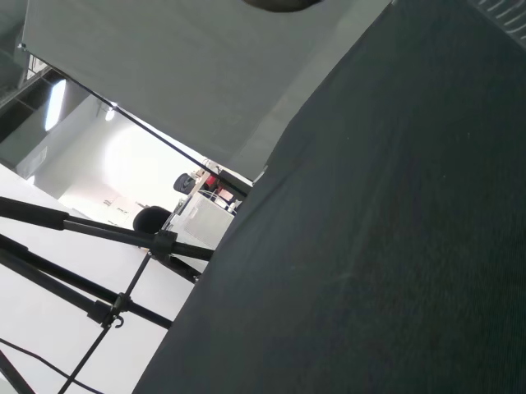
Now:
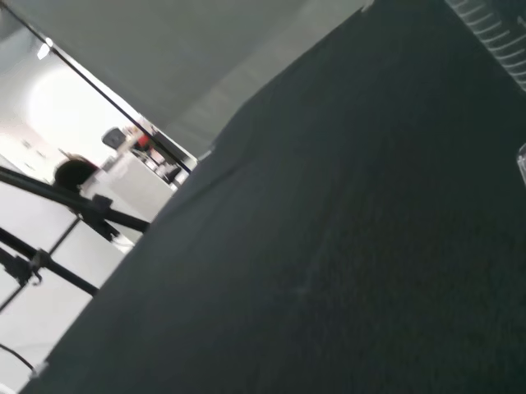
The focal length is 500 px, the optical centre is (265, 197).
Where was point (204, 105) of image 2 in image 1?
[260, 134]
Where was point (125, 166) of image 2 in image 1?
[195, 206]
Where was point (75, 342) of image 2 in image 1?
[153, 373]
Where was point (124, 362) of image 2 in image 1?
[193, 382]
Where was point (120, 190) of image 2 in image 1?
[194, 229]
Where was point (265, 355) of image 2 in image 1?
[315, 346]
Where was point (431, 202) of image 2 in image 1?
[466, 155]
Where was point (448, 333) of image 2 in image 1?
[492, 281]
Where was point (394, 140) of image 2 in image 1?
[427, 108]
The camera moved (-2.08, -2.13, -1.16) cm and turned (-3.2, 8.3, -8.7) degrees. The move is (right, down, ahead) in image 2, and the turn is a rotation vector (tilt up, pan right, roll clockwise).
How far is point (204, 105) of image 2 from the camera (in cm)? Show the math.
Match in image 1: (260, 134)
Lens distortion: small
Without the rotation = (260, 134) rotated by (3.2, -8.3, 8.7) degrees = (199, 99)
Disparity in y = 99 - 105 = -6 px, too small to triangulate
Estimated depth: about 228.8 cm
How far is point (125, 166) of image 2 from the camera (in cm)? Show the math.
Match in image 1: (195, 206)
Lens distortion: small
Without the rotation = (195, 206) rotated by (3.2, -8.3, 8.7) degrees = (121, 161)
Disparity in y = 161 - 166 = -5 px, too small to triangulate
Estimated depth: about 258.2 cm
